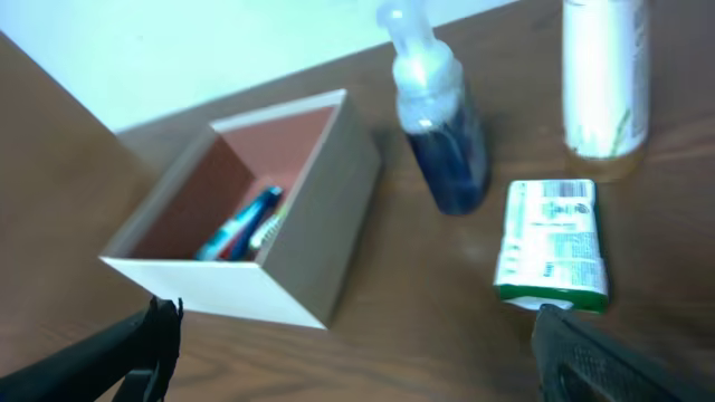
If the arm carries something sideways from the blue bottle at [436, 107] to the white bottle at [607, 61], which direction does it move across the picture, right or left?
[A] right
[B] left
=> [A] right
If the arm adds an item to the left end of the row formed by the blue bottle at [436, 107] and the white bottle at [607, 61], which one does it go next to, the blue bottle at [436, 107] or the white bottle at [607, 61]?
[A] the blue bottle
[B] the white bottle
=> [A] the blue bottle
